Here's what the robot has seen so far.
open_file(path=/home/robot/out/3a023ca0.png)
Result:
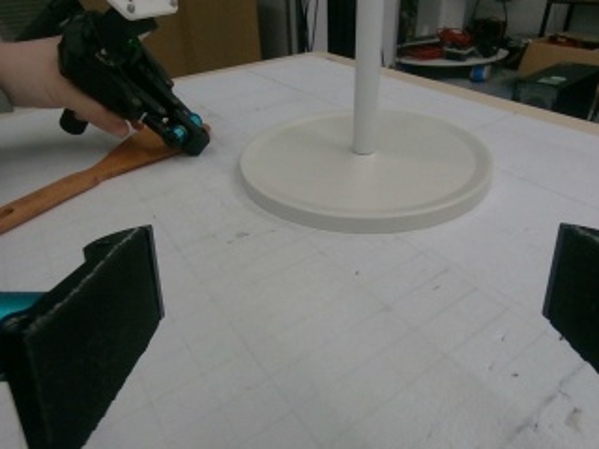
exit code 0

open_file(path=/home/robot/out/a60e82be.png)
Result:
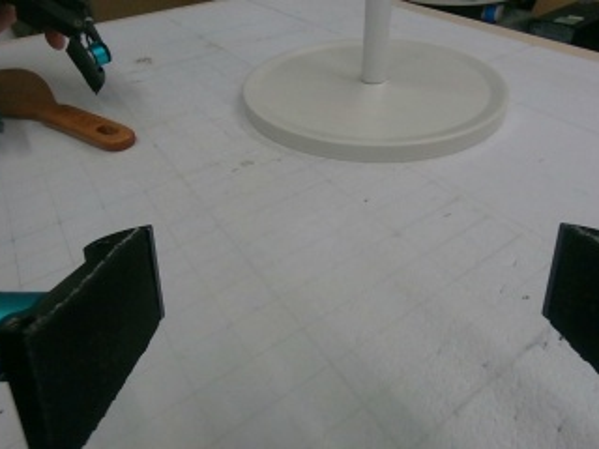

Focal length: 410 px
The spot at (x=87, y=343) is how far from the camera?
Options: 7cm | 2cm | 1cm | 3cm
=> 7cm
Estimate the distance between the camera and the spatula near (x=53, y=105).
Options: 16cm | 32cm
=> 32cm
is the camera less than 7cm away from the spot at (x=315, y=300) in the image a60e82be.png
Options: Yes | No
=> No
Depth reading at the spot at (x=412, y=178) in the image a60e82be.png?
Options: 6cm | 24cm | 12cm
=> 24cm
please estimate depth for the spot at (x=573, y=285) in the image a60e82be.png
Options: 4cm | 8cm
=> 8cm
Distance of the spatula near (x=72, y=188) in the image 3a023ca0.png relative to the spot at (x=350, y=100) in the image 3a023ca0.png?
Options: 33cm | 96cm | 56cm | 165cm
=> 33cm
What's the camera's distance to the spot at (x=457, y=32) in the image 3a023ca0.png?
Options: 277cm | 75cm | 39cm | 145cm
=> 277cm
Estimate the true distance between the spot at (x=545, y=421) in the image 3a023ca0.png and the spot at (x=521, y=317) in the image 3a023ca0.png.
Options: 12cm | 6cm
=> 6cm
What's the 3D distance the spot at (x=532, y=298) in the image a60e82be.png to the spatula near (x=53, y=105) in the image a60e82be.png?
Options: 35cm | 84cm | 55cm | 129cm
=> 35cm
